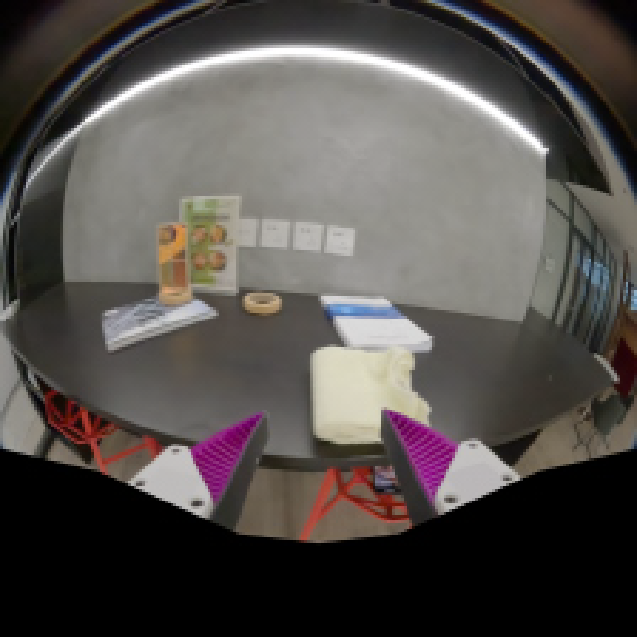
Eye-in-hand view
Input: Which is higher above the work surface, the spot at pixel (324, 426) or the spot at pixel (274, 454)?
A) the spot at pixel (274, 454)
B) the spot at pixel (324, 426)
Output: B
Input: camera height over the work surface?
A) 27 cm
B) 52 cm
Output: A
